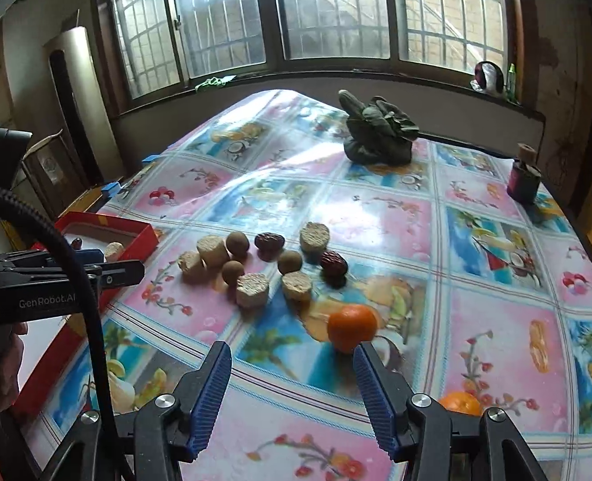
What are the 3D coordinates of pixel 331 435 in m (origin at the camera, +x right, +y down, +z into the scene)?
(0.023, 0.117, 0.131)

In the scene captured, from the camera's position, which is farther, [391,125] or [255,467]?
[391,125]

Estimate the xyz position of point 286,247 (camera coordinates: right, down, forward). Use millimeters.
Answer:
(-9, 7, 272)

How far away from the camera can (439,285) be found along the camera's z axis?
8.51 inches

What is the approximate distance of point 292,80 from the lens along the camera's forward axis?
1.183 metres

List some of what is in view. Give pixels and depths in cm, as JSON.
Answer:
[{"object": "patterned table", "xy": [505, 320], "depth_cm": 17.7}, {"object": "orange", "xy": [352, 327], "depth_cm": 16.4}]

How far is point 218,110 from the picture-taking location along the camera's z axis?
1389 mm

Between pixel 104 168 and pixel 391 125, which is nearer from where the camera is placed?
pixel 391 125

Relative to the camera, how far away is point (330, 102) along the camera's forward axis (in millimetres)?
1194

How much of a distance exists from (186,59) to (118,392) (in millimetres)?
1894

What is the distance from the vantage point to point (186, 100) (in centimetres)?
139.4

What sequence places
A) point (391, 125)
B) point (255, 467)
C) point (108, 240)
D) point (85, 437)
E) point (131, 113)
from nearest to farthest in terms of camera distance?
point (85, 437) → point (255, 467) → point (108, 240) → point (391, 125) → point (131, 113)

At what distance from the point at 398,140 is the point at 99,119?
1.986 metres

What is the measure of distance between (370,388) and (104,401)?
0.086 metres

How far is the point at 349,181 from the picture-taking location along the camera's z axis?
1.246ft

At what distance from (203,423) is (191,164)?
43.8cm

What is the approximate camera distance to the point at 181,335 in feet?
0.653

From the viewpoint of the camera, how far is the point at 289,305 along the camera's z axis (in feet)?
0.711
